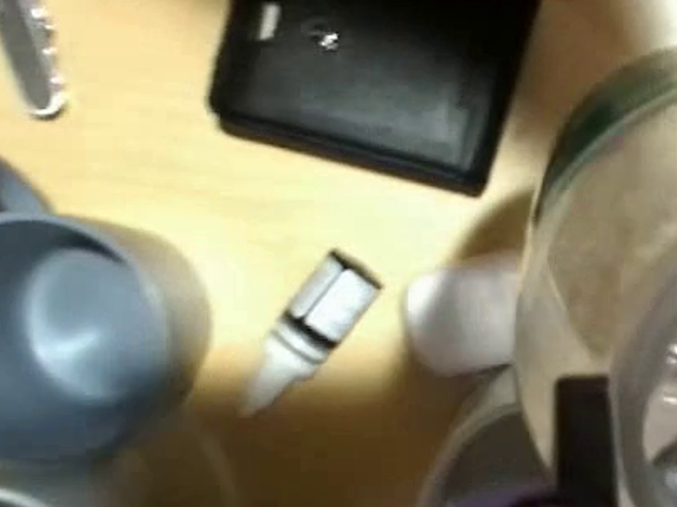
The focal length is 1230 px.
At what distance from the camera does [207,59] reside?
0.503 metres

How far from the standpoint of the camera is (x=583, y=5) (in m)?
0.486

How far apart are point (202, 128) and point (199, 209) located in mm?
32

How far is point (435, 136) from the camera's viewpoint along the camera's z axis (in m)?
0.470

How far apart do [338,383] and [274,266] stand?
0.175ft

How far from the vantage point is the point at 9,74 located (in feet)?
1.679

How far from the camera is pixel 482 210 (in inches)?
19.42

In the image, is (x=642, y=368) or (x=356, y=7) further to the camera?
(x=356, y=7)

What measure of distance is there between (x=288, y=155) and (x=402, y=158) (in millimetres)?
52

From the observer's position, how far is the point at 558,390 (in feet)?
0.501

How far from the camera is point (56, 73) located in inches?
20.01

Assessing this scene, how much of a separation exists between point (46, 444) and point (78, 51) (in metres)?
0.152

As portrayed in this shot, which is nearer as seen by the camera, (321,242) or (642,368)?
(642,368)

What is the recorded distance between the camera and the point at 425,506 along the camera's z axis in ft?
1.282

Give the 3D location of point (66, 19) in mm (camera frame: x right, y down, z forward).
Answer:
(-101, -89, 508)

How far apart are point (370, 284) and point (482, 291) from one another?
0.044 m

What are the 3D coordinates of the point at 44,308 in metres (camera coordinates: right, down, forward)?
(-0.111, 0.022, 0.512)

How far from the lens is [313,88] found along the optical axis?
470 mm

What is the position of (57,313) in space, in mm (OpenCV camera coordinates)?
(-107, 24, 513)

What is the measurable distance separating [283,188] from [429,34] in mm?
86
